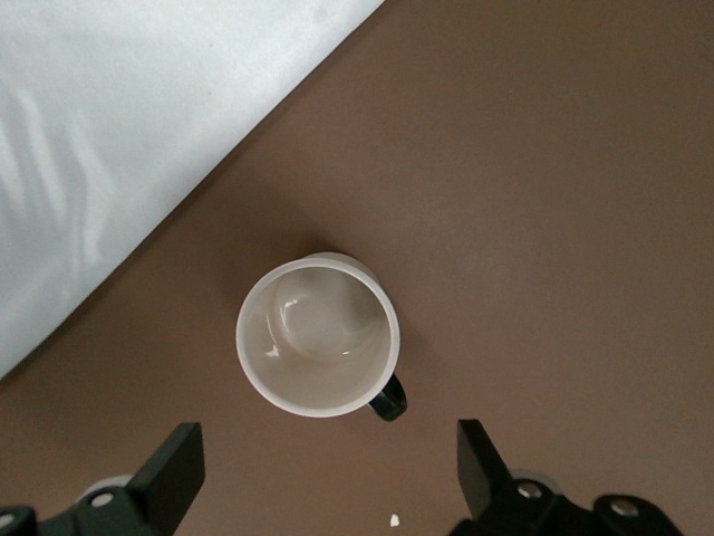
| the mug width (cm) | 9.7 |
